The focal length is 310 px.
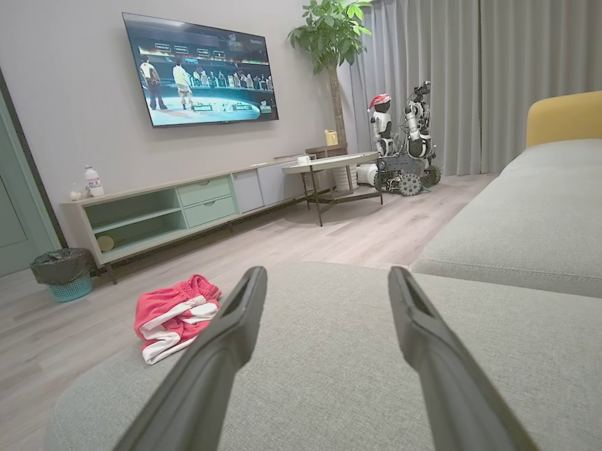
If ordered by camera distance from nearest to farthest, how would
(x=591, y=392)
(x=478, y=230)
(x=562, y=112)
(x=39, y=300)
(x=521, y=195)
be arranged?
(x=591, y=392)
(x=478, y=230)
(x=521, y=195)
(x=39, y=300)
(x=562, y=112)

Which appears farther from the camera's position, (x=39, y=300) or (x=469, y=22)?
(x=469, y=22)

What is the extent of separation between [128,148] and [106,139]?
13.4 cm

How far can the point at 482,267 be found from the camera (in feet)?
1.868

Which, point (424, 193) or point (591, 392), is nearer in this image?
point (591, 392)

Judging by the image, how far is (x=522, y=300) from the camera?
363mm

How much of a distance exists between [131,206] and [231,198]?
0.662 m

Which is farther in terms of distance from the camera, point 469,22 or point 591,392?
point 469,22

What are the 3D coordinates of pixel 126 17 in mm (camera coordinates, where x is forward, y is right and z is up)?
(2111, -1106, 1328)

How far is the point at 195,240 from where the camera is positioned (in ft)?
8.373

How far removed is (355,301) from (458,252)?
319 mm

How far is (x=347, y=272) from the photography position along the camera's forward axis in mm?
571

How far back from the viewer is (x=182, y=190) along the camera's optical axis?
214.6 cm

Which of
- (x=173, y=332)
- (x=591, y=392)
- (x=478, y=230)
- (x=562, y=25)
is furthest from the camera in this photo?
(x=562, y=25)

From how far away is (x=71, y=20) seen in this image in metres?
1.966

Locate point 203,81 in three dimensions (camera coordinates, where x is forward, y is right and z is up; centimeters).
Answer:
(251.2, -74.0, 110.4)

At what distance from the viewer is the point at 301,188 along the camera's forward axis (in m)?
2.958

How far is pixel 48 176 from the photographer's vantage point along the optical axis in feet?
6.258

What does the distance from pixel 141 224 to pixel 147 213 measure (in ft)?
0.305

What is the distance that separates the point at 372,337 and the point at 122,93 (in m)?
2.434

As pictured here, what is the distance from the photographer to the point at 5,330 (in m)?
1.482

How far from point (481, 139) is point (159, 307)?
367.0 cm

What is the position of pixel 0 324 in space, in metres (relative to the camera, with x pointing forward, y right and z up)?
(1.548, -1.489, -0.492)
